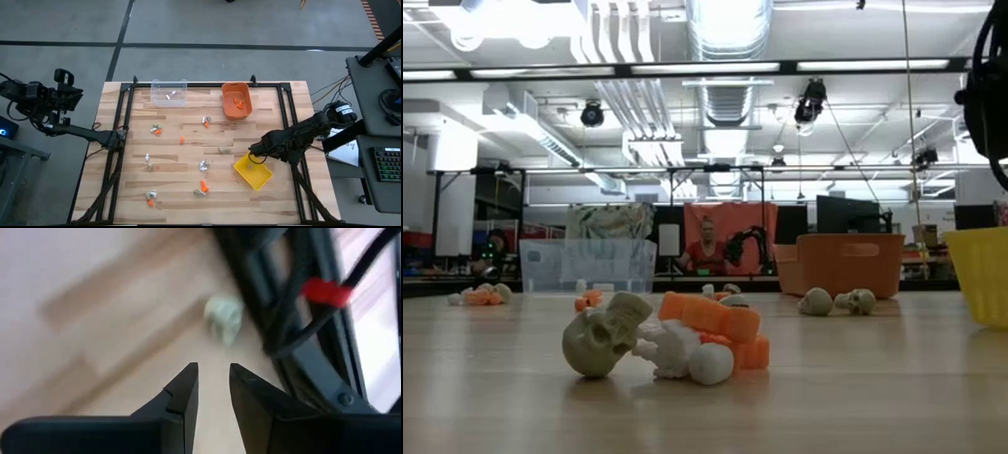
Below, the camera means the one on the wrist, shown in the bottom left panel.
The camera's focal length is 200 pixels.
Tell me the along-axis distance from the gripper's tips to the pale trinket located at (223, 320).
The pale trinket located at (223, 320): 3.6 cm.

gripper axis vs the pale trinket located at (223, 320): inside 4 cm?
yes

